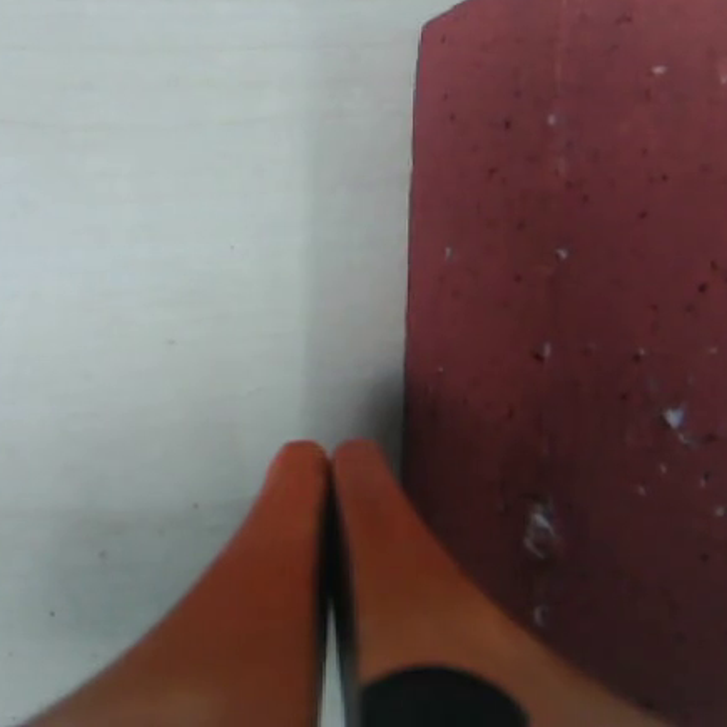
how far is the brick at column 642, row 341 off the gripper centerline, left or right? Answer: Right 39 mm.
